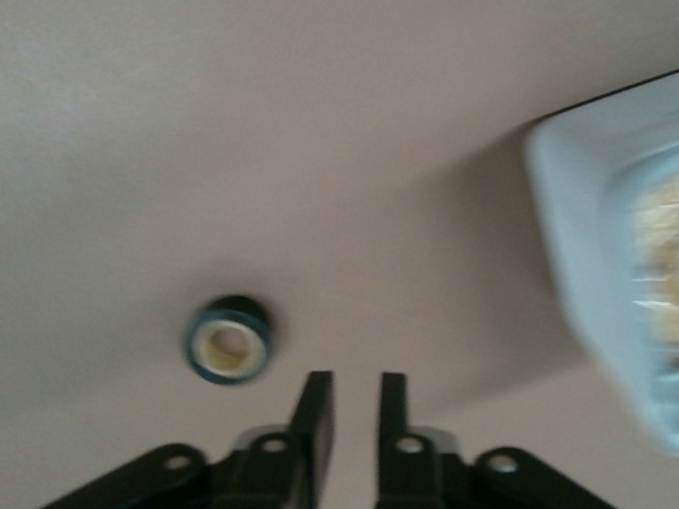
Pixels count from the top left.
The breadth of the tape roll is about 4.9 centimeters.
